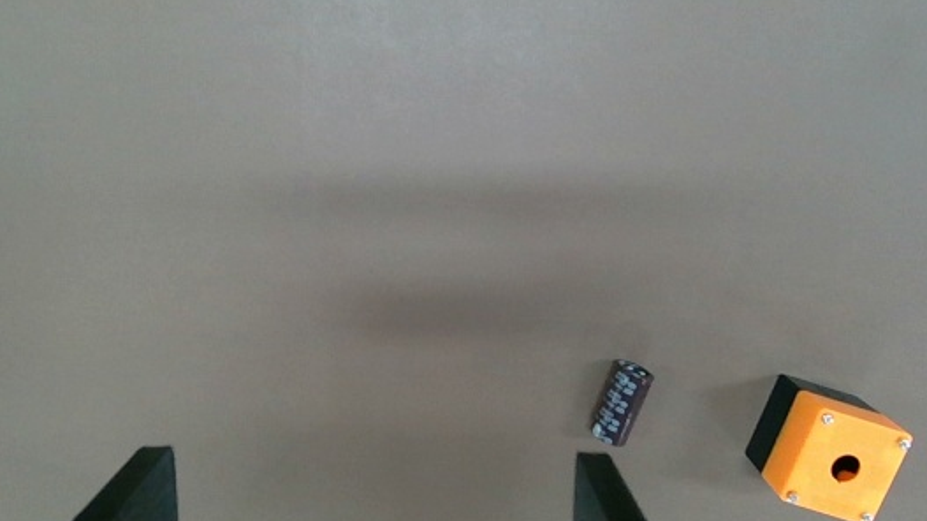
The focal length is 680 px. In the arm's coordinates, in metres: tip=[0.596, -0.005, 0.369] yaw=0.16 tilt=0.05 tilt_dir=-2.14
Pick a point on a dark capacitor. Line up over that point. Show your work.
Dark capacitor: at (627, 384)
Spot straight below the gripper: (425, 223)
Error right in the picture ≈ 0.156 m
Error up in the picture ≈ -0.124 m
Picture right, in the arm's axes = (cos(yaw), sin(yaw)) = (cos(0.16), sin(0.16)) = (0.987, 0.159)
Picture up, in the arm's axes = (-sin(yaw), cos(yaw)) = (-0.159, 0.987)
Move = error right · picture right + error up · picture up = 0.156 · (0.987, 0.159) + (-0.124) · (-0.159, 0.987) = (0.174, -0.098) m
Target = tip + move = (0.596, -0.005) + (0.174, -0.098) = (0.770, -0.103) m
Length of the move = √(0.174² + (-0.098)²) = 0.200 m
Lined up before the move (within 0.02 m)? 0.200 ≥ 0.02, so no
